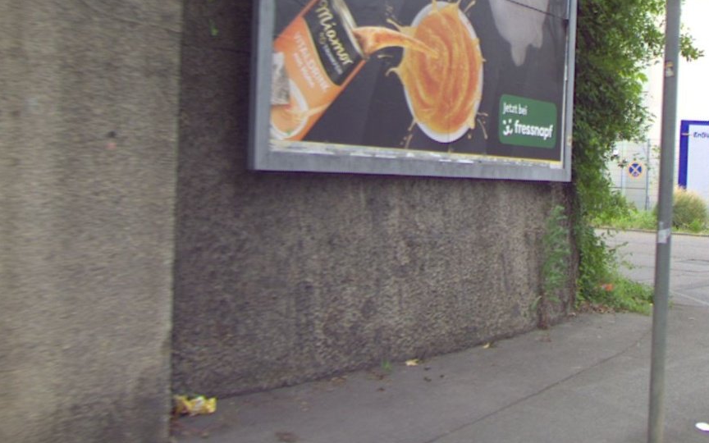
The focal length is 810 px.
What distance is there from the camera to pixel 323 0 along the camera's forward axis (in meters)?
5.10

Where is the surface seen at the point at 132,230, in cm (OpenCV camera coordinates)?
(-102, 4, 378)

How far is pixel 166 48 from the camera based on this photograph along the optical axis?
15.0ft

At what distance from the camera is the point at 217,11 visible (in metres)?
4.83

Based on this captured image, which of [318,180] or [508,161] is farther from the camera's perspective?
[508,161]

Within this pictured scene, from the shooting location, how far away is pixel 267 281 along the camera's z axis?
4.97 m

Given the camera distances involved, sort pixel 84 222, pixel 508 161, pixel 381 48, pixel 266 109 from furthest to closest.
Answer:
1. pixel 508 161
2. pixel 381 48
3. pixel 266 109
4. pixel 84 222

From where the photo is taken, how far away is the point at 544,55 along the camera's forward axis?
702 centimetres

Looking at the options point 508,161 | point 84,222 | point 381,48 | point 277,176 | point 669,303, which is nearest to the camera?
point 84,222

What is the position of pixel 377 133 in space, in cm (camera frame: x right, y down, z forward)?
(15, -57, 546)

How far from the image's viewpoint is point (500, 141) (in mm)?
6559

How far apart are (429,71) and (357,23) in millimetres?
786

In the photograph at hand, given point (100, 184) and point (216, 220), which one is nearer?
point (100, 184)

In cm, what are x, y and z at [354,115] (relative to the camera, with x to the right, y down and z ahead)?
(0, -67, 531)

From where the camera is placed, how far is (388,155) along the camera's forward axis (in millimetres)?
5537

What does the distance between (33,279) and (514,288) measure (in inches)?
169

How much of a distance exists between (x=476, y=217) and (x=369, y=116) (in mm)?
1488

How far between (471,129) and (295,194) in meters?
1.75

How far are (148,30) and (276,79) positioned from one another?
3.88 ft

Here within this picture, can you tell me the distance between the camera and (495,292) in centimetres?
657

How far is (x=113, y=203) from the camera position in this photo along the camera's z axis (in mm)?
3722

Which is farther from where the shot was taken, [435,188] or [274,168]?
[435,188]

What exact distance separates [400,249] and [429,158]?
67cm
